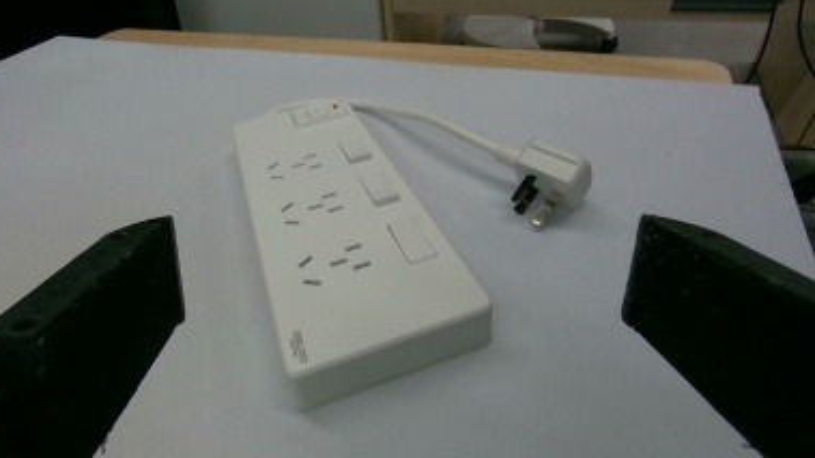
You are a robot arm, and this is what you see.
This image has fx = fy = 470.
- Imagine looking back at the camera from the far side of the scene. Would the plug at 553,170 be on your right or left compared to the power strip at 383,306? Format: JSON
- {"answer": "left"}
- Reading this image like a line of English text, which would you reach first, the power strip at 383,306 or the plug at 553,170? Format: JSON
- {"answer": "the power strip"}
